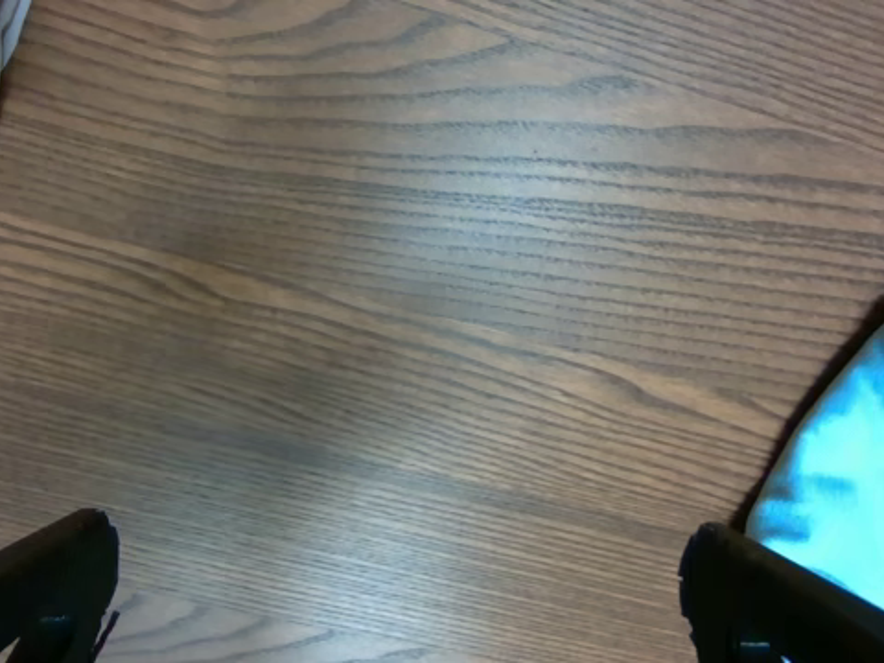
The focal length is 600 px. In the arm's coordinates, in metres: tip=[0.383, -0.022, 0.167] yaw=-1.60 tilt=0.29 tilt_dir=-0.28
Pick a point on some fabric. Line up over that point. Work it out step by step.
Fabric: pixel (873, 503)
Going straight down, the gripper lands at: (373, 342)
Gap right in the picture ~ 0.239 m
Gap up in the picture ~ -0.076 m
Picture right, in the arm's axes = (cos(yaw), sin(yaw)) = (cos(-1.60), sin(-1.60)) = (-0.029, -1.000)
Picture up, in the arm's axes = (-sin(yaw), cos(yaw)) = (1.000, -0.029)
Move = gap right * picture right + gap up * picture up = 0.239 * (-0.029, -1.000) + (-0.076) * (1.000, -0.029) = (-0.083, -0.237) m
Goal = tip + move = (0.383, -0.022) + (-0.083, -0.237) = (0.300, -0.259) m
Length of the move = sqrt((-0.083)**2 + (-0.237)**2) = 0.251 m
Already lined up (within 0.02 m)? 0.251 >= 0.02, so no
